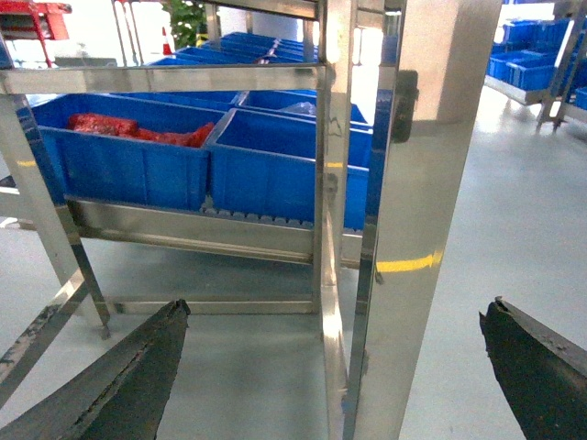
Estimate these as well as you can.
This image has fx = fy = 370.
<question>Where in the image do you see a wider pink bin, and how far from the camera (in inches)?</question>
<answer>I can't see the wider pink bin here.</answer>
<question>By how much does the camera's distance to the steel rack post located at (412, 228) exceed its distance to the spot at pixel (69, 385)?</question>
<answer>4.5 inches</answer>
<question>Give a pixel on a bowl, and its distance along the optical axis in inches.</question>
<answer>The camera can't see the bowl from here.</answer>
